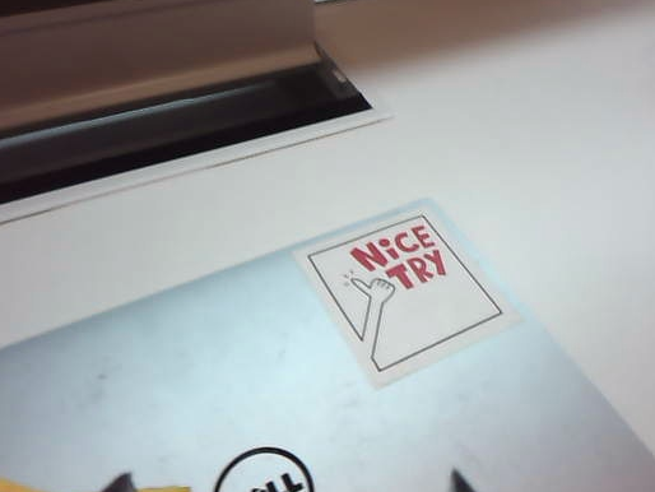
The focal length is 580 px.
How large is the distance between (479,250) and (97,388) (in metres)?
0.22

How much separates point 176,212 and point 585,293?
244 mm

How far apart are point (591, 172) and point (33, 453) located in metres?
0.37

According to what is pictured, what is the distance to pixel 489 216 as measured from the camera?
1.204 ft

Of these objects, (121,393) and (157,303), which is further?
(157,303)

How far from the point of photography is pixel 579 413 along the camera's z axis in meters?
0.26

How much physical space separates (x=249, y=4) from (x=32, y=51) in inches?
5.81

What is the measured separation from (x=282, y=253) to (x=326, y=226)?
0.163 ft

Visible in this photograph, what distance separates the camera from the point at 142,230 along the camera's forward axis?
33.3cm

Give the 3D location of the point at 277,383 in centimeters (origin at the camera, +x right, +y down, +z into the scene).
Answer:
(-2.3, 6.1, 25.8)

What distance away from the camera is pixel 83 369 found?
0.25 m

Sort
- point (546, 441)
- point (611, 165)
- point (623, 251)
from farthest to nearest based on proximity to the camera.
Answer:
point (611, 165), point (623, 251), point (546, 441)

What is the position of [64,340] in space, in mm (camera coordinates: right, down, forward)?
(-117, 42, 262)

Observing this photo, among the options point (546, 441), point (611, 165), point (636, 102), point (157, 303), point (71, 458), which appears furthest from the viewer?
point (636, 102)

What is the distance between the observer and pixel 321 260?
1.002ft

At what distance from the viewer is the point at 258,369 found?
262 mm

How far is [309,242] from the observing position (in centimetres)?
31.3

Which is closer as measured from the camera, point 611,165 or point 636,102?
point 611,165

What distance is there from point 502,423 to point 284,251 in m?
0.14

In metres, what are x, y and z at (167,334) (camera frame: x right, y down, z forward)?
(-0.074, 0.041, 0.269)

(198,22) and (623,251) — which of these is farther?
(198,22)

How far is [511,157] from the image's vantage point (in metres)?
0.41

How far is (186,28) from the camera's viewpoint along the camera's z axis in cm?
41.3
